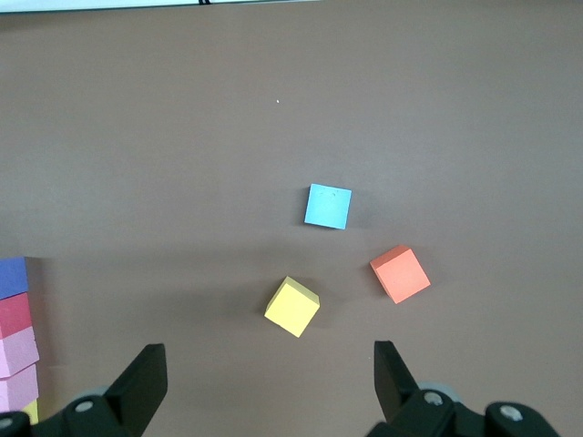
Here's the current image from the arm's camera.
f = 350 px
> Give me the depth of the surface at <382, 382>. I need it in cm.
roughly 13.7 centimetres
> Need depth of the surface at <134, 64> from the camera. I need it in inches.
roughly 22.8 inches
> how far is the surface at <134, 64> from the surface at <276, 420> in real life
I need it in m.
roughly 0.645 metres
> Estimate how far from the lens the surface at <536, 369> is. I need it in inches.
roughly 23.0 inches
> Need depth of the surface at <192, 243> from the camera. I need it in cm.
roughly 58.8 centimetres
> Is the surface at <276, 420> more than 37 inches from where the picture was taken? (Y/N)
N
